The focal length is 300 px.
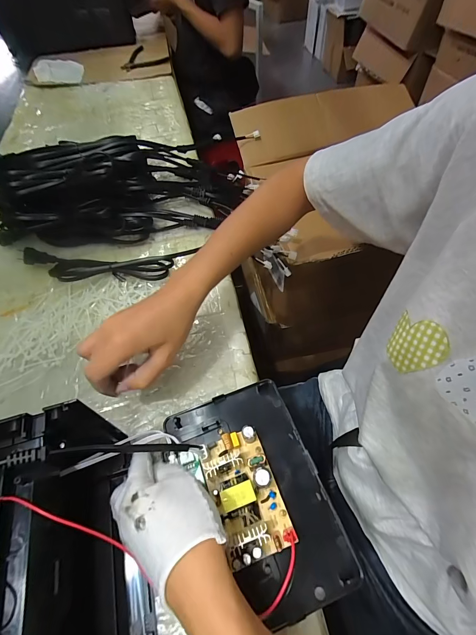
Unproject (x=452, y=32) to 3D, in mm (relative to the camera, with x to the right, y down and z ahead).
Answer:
(1082, -1439, 1528)

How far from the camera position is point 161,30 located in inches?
40.89

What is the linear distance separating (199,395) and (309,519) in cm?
16.3

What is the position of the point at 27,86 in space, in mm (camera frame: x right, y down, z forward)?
(-568, -623, 817)

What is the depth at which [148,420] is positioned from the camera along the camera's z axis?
33.9 cm

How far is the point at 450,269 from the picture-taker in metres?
0.225

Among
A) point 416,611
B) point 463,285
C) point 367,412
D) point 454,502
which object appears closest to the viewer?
point 463,285

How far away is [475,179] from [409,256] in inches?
3.09

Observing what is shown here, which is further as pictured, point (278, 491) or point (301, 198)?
point (301, 198)

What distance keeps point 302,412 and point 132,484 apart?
1.075ft

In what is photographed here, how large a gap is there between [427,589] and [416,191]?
0.423 m

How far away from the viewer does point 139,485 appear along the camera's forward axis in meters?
0.237

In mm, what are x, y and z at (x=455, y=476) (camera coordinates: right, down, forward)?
(179, 131, 250)

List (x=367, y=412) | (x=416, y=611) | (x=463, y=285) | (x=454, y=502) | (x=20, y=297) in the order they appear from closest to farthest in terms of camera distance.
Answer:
1. (x=463, y=285)
2. (x=454, y=502)
3. (x=367, y=412)
4. (x=416, y=611)
5. (x=20, y=297)

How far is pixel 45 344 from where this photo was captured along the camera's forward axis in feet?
1.278

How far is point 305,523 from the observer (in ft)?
0.881

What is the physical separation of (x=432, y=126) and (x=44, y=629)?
1.494 ft

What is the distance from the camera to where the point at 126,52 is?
914 mm

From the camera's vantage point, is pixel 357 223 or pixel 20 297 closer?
pixel 357 223

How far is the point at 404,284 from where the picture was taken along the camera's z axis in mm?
298

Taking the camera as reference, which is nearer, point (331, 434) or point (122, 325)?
point (122, 325)

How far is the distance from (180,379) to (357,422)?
0.237m

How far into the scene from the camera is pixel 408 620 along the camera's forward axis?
0.360 meters
